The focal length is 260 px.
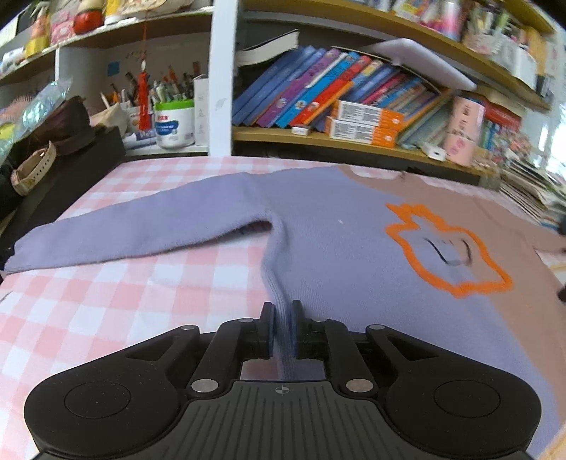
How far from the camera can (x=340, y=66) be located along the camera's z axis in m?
0.448

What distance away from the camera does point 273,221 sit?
0.786 ft

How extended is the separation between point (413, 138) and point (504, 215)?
0.914ft

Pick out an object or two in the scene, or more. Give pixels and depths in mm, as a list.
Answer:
- purple sleeve (135, 230): 232 mm
- pink checked tablecloth (124, 300): 167 mm
- black box (70, 170): 288 mm

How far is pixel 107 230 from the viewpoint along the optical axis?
0.745 feet

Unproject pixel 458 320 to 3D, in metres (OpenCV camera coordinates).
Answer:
(0.134, 0.058, 0.163)

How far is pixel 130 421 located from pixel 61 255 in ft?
0.775

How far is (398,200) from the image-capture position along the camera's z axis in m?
0.342

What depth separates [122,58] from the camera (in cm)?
52.1

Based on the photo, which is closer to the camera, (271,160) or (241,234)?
(241,234)

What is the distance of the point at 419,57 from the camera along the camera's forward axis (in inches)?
14.14

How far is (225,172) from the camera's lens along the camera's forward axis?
1.267 feet

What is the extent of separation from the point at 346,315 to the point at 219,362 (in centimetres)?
11.5

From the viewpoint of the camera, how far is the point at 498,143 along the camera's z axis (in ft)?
1.732

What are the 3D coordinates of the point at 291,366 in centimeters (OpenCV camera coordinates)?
(0.4, 6.1, 12.4)

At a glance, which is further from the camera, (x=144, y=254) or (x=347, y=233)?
(x=347, y=233)

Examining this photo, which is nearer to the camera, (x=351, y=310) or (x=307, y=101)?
(x=351, y=310)

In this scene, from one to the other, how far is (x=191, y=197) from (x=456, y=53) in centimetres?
64.6
